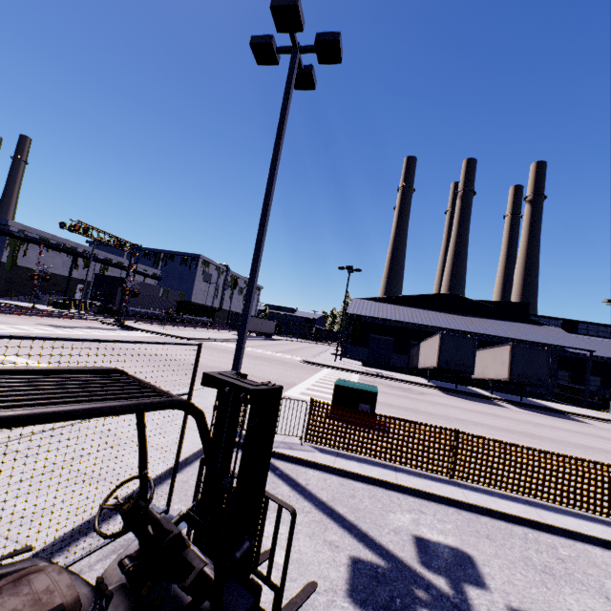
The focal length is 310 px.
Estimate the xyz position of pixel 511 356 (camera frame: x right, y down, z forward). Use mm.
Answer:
(15215, 3777, 22594)

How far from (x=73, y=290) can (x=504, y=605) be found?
64665mm

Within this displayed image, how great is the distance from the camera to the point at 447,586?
3.62 meters

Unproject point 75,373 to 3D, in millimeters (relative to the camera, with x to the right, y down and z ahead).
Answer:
(-1433, 426, 1907)

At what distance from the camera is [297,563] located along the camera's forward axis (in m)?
3.57

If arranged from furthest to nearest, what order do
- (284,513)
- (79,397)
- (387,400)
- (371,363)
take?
(371,363), (387,400), (284,513), (79,397)

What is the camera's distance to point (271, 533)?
158 inches

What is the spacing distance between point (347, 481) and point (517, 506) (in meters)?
3.20

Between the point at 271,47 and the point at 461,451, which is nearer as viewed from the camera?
the point at 461,451

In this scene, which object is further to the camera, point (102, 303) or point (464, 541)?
point (102, 303)

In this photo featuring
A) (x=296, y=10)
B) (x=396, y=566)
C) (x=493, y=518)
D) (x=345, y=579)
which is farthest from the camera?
(x=296, y=10)

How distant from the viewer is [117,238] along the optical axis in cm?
3112

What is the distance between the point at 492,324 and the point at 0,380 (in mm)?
40529

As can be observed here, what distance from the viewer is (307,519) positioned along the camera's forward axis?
175 inches

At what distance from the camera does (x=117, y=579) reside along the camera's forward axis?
88.6 inches

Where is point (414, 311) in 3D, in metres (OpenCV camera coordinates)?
(13.31, 0.76, 37.19)

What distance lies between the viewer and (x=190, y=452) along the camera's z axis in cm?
559

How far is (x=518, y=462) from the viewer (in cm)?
622

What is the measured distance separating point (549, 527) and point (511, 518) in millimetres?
589

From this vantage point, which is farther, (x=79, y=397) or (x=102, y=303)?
(x=102, y=303)

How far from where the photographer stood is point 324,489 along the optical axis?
540 cm

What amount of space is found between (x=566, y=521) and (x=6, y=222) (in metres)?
59.6

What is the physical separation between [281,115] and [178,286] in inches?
2697
